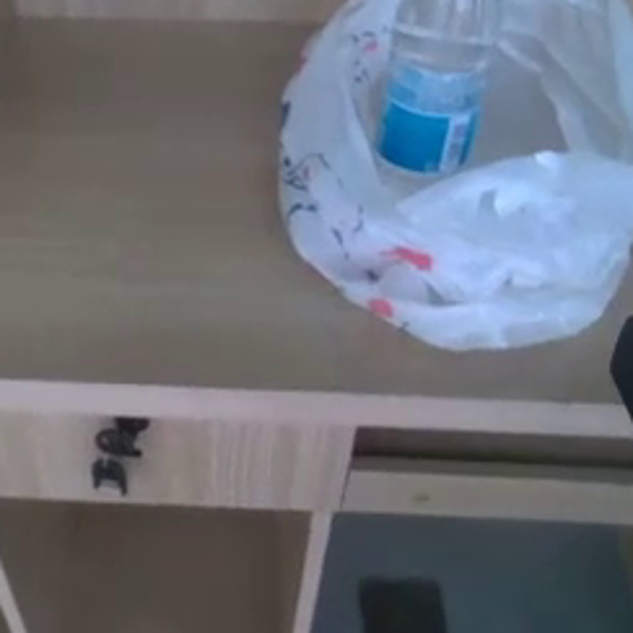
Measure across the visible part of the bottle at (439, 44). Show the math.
Physical size ≈ 5.8 cm
Edge pixels: (394, 36), (491, 55)
Size in the image = √((491 - 394)² + (55 - 36)²) = 99 px
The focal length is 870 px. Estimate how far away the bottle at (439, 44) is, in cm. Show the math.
Distance = focal length × physical size / size in the image = 870 × 5.8 / 99 = 51.0 cm
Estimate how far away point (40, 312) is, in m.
0.54
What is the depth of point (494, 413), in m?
0.51
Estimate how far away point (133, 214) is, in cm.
60.4
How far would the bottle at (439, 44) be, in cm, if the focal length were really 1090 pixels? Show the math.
Distance = focal length × physical size / size in the image = 1090 × 5.8 / 99 = 63.9 cm
